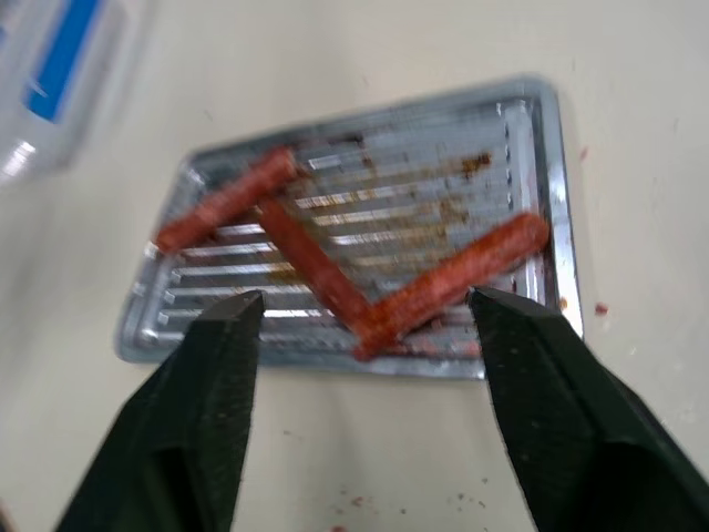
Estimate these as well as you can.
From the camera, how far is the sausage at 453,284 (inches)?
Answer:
6.9 inches
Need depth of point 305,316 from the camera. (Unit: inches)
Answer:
8.5 inches
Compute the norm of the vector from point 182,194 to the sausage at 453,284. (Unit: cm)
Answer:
19.8 centimeters
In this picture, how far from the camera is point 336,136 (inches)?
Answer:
9.9 inches
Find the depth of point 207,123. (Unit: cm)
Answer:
33.3 centimeters
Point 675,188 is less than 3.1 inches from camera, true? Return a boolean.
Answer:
false
